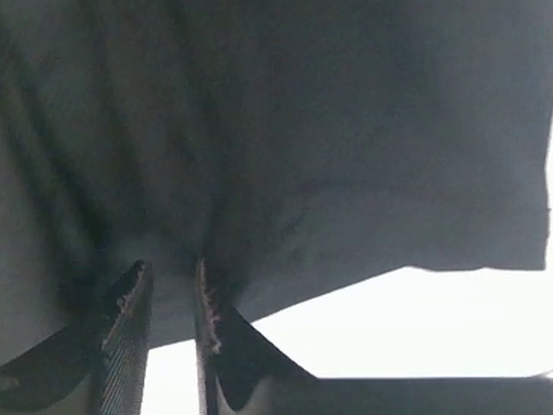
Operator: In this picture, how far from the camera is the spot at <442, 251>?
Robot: 0.19m
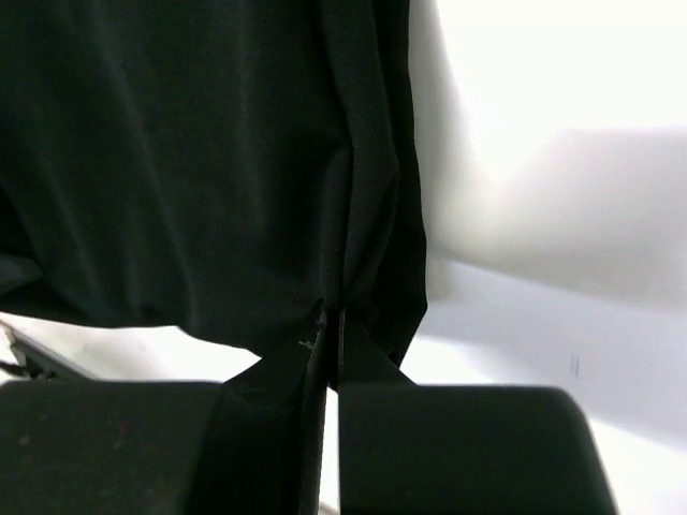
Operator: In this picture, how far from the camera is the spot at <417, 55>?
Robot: 0.13m
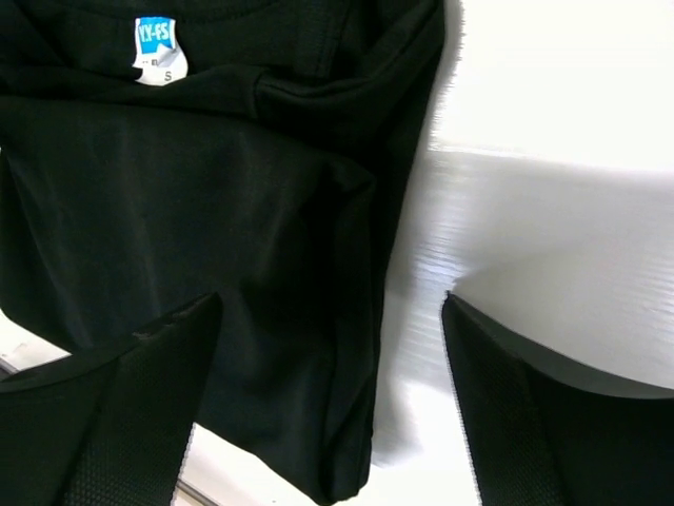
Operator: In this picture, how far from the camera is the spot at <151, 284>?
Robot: 0.19m
